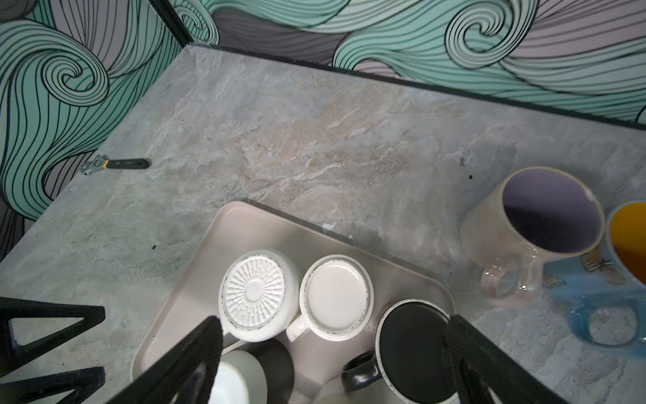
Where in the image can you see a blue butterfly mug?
[629, 237]

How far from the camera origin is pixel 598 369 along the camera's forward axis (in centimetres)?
25.5

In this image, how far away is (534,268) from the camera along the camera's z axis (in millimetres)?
214

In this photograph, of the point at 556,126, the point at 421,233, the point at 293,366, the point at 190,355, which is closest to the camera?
the point at 190,355

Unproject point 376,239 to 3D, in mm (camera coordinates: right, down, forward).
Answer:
(68, 58, 345)

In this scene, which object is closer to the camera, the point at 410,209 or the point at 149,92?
the point at 410,209

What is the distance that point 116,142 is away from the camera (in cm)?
50.5

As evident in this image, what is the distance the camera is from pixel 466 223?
1.005 feet

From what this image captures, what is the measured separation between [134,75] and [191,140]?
281 mm

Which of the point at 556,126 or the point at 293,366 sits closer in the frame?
the point at 293,366

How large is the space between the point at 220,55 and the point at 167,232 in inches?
17.19

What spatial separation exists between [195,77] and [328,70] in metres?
0.332

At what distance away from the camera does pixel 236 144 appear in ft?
1.495

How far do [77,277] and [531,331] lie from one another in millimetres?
687

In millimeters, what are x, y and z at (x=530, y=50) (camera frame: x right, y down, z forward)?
(318, -224, 366)

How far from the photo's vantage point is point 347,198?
0.378 metres

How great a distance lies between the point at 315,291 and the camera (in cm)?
24.8

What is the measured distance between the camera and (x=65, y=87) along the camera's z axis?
471 millimetres

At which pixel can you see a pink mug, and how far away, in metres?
[545, 209], 0.269 metres
